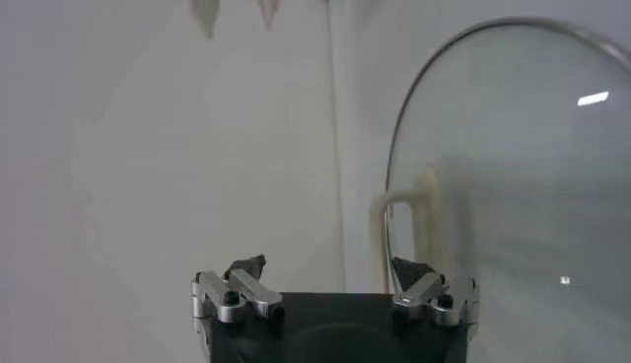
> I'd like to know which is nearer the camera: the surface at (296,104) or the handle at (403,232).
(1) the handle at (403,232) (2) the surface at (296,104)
1
